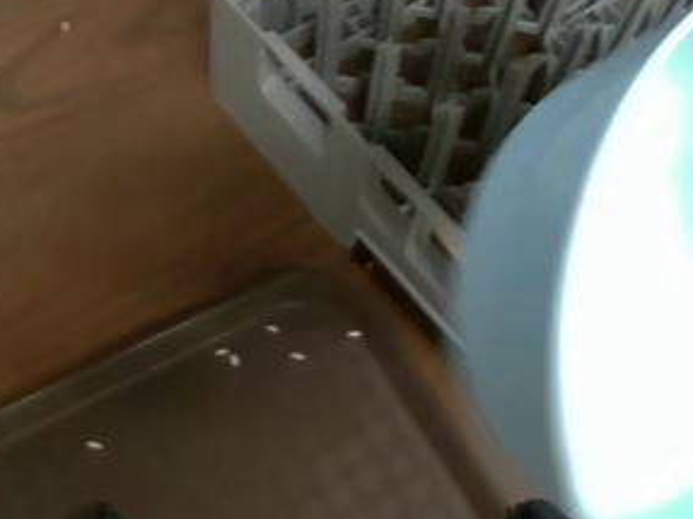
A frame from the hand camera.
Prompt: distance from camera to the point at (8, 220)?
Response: 47.7 cm

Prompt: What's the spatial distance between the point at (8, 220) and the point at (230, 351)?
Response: 16.5 cm

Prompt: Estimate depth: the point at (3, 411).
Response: 41.8 cm

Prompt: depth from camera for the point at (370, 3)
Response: 55.4 cm

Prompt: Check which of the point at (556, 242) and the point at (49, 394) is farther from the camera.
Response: the point at (49, 394)

